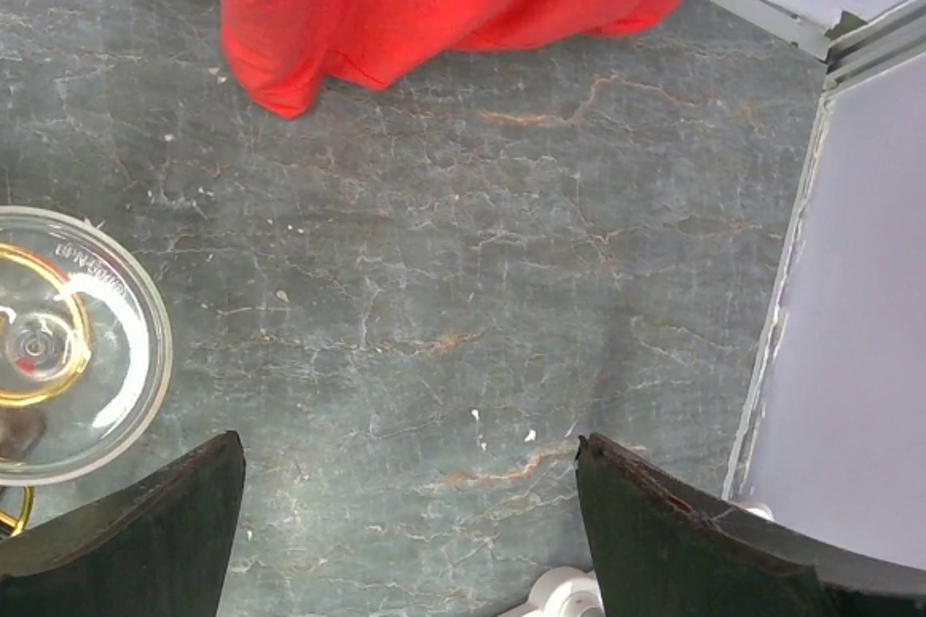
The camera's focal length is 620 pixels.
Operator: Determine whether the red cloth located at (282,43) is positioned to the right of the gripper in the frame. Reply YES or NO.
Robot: NO.
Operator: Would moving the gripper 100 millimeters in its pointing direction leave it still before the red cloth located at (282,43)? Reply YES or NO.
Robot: YES.
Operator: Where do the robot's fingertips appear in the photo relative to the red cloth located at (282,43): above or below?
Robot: Below.
